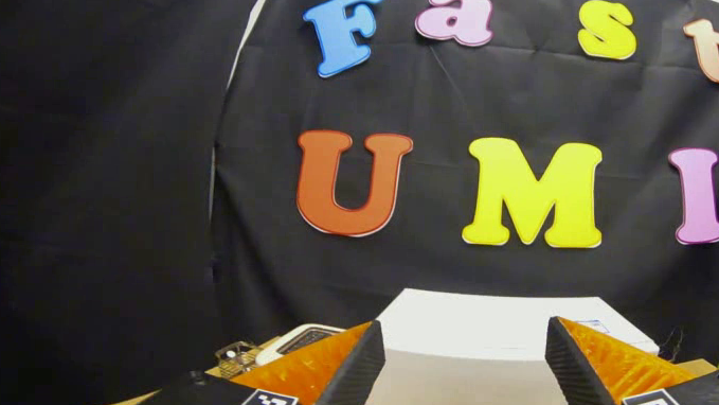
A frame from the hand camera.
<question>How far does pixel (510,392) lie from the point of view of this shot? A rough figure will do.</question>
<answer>0.33m.</answer>
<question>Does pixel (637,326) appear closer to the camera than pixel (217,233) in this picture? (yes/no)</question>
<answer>Yes.</answer>
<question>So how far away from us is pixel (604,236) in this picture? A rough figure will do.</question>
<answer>0.64m.</answer>
